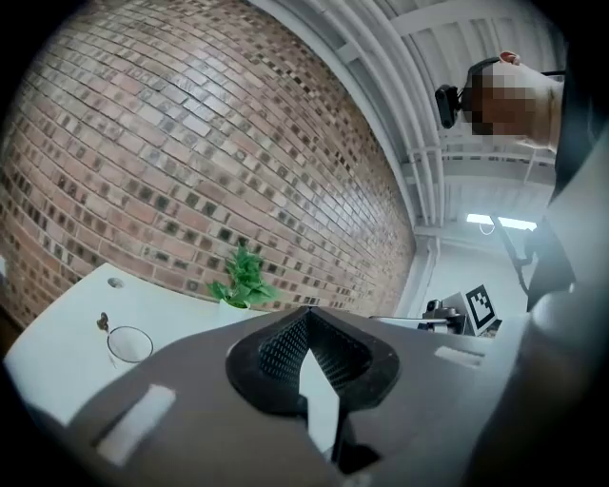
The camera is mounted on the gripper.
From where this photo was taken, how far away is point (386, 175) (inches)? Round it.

about 51 in

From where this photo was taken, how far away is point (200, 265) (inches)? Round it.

about 19 in

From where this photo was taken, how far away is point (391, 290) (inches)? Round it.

about 79 in

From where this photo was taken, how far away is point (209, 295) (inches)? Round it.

about 20 in

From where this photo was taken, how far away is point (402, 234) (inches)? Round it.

about 74 in

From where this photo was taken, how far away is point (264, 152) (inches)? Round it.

about 22 in

